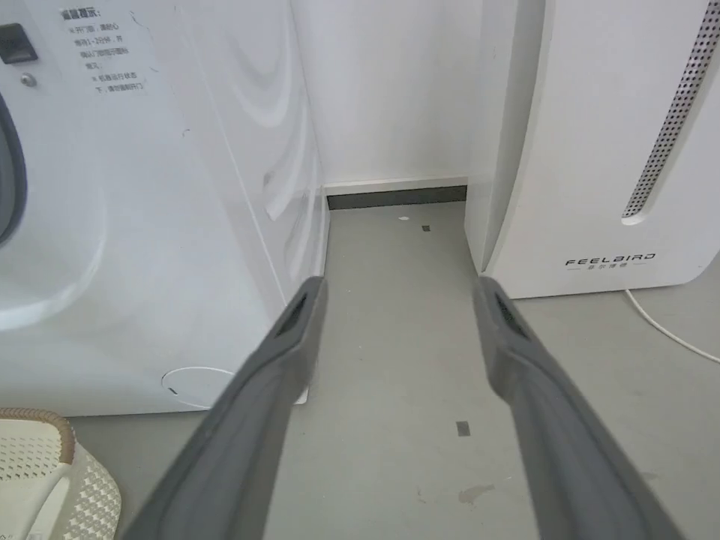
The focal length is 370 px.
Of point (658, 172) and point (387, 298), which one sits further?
point (387, 298)

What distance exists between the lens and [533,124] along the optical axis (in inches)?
15.83

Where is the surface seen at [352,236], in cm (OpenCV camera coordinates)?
(-1.7, -7.7, 84.8)

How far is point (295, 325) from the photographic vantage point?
0.093 m

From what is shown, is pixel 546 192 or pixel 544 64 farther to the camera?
pixel 546 192

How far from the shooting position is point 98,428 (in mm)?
558

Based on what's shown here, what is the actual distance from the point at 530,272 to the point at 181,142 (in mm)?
512

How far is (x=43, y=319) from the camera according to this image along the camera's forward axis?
391mm

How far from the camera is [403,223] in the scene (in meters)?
0.856

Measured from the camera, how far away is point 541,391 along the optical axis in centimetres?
7.2

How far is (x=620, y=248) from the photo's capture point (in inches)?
20.74

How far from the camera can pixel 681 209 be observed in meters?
0.469

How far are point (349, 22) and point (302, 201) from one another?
335mm

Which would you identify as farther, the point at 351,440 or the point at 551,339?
the point at 551,339

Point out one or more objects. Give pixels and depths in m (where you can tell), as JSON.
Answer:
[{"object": "white cable", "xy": [702, 352]}, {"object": "white FEELBIRD appliance", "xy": [590, 136], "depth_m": 0.398}]

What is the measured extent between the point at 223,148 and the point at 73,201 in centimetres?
13.3

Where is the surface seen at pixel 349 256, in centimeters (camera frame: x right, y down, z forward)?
(-2.1, -3.0, 79.5)

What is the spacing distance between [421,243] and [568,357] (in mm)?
369
